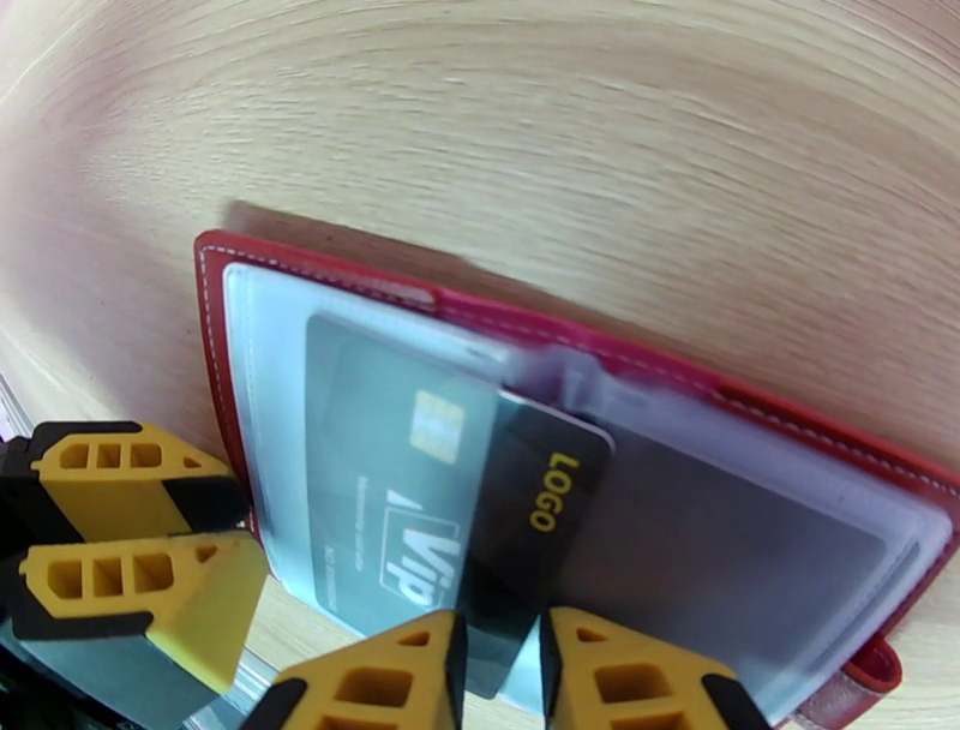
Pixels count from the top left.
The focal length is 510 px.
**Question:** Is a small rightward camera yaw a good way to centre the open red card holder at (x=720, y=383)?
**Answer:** yes

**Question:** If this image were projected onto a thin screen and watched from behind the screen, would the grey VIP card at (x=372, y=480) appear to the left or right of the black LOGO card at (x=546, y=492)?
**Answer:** right

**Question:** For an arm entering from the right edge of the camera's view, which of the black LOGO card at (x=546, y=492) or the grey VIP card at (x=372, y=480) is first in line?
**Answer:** the black LOGO card

